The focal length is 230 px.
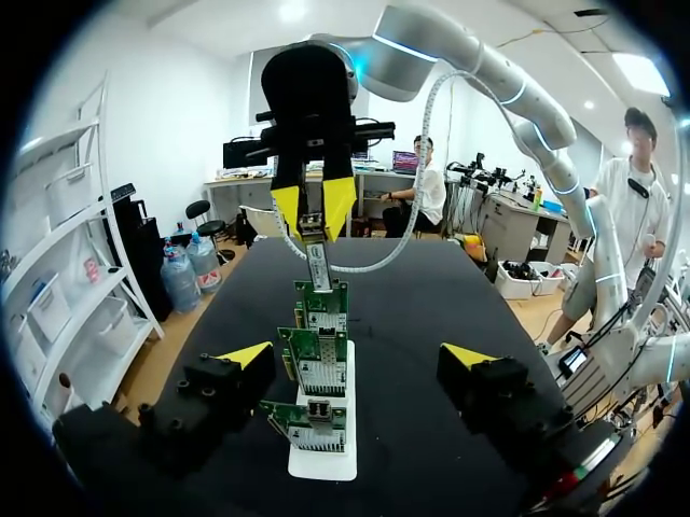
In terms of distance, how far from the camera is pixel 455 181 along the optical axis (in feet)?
7.59

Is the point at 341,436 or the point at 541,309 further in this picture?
the point at 541,309

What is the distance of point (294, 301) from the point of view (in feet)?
1.49

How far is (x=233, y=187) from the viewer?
289.4 cm

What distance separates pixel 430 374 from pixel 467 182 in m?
2.38

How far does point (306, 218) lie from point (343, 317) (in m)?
0.17

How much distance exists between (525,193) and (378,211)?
2.01 metres

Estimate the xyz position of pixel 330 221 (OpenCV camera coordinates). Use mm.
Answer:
(-15, -26, 137)

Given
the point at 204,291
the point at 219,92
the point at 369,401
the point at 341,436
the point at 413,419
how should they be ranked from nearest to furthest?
1. the point at 341,436
2. the point at 413,419
3. the point at 369,401
4. the point at 204,291
5. the point at 219,92

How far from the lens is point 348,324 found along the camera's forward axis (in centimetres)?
40.3

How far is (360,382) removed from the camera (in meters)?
0.30

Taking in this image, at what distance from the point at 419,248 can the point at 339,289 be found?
490 mm

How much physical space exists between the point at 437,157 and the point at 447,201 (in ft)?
2.26

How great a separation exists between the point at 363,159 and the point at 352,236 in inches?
38.28

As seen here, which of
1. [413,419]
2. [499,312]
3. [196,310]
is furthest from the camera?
[196,310]

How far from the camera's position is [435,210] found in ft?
6.13

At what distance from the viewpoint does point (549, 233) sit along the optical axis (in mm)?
1713

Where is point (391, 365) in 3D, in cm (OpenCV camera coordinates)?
(5.7, 16.0, 32.7)

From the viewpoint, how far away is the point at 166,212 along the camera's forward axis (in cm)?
160.7

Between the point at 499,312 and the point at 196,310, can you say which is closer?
the point at 499,312

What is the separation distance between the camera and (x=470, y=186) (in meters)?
2.09

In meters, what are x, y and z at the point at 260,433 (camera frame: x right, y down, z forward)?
(-0.122, 0.219, 0.212)

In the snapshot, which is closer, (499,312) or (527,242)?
(499,312)
